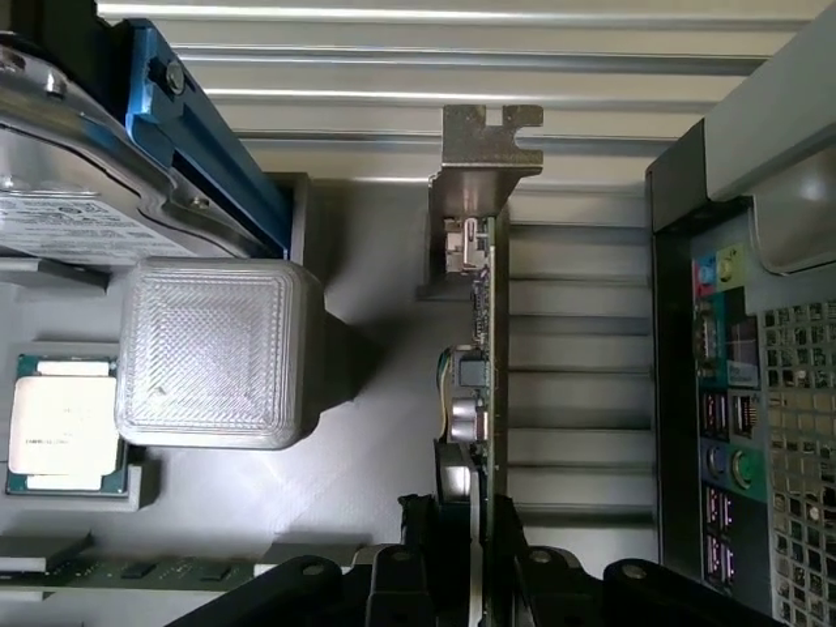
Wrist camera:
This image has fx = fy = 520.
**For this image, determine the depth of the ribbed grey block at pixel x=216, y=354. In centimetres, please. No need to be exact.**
~7 cm.

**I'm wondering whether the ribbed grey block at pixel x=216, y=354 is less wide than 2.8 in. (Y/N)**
Y.

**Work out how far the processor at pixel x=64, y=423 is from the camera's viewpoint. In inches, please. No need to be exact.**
~8 in.

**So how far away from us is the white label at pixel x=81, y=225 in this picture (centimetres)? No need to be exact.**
~14 cm.

